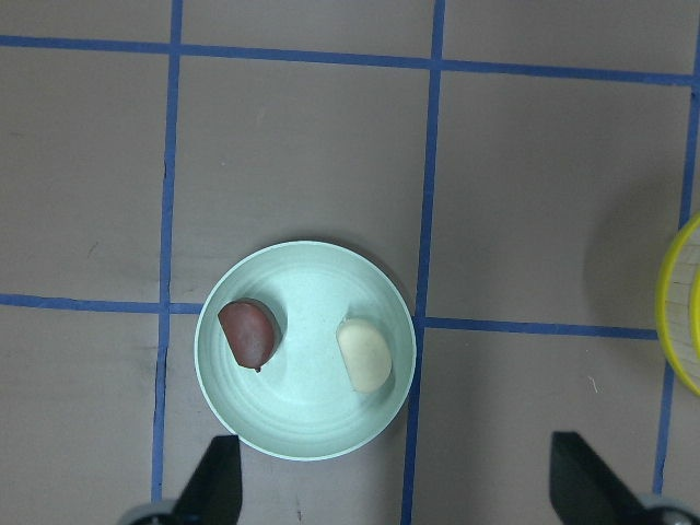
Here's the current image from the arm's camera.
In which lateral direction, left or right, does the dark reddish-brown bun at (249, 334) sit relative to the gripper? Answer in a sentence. To line up with the dark reddish-brown bun at (249, 334), the gripper must shift left.
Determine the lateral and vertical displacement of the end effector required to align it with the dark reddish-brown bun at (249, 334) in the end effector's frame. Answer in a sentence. In gripper coordinates, pointing the fingers straight at the dark reddish-brown bun at (249, 334) calls for a shift of 4.1 inches left and 1.3 inches down.
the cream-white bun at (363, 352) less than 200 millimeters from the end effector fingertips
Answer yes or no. No.
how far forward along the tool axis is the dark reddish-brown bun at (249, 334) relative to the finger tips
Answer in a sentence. For the fingertips to be even with the dark reddish-brown bun at (249, 334), the arm must advance 11.1 inches.
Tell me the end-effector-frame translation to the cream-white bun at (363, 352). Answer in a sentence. Using the gripper's own axes, the move from the fingertips to the cream-white bun at (363, 352) is 0.1 inches left, 2.0 inches down and 11.2 inches forward.
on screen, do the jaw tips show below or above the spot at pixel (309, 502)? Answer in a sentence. In the photo, the jaw tips are above the spot at pixel (309, 502).
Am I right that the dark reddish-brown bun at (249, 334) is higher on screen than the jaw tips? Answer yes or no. Yes.
